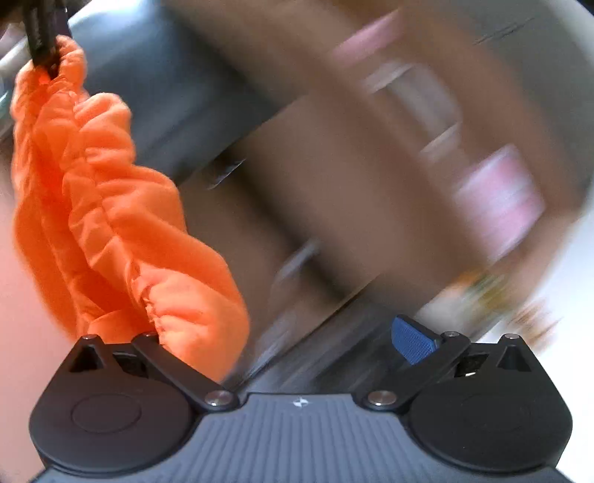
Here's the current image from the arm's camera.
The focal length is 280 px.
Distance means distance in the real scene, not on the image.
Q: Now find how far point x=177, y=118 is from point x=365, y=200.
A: Best guess: 420 millimeters.
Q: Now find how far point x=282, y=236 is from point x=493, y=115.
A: Best guess: 569 millimeters.
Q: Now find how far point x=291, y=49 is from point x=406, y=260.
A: Best guess: 529 millimeters.
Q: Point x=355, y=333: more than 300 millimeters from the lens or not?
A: Yes.
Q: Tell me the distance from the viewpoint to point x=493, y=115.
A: Close to 455 millimeters.
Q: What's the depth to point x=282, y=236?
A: Looks like 597 millimeters.
